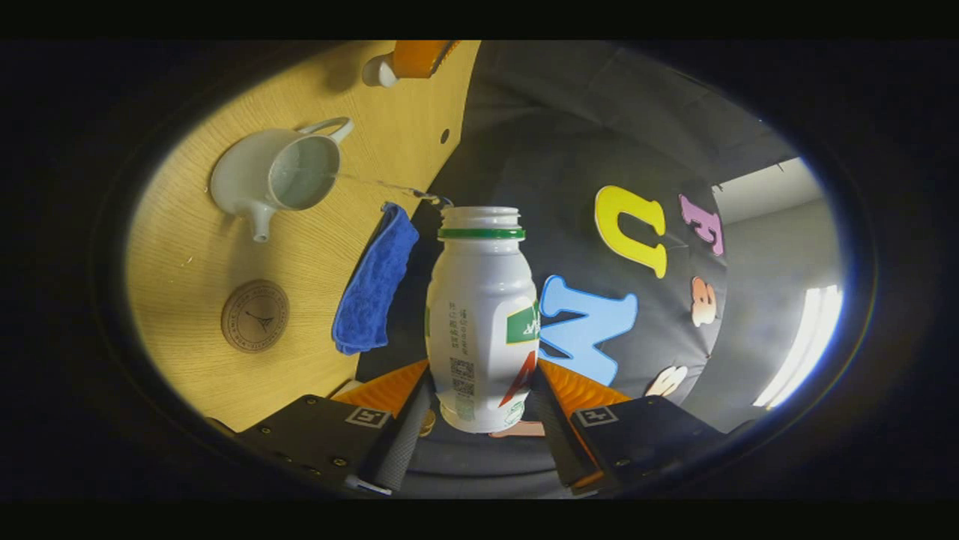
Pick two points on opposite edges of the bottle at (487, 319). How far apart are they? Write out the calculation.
Actual size ≈ 5.1 cm
Edge pixels: (425, 319), (539, 319)
Size in pixels = 539 − 425 = 114 px
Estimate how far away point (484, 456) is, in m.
0.433
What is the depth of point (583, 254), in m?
0.536
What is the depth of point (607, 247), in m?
0.536
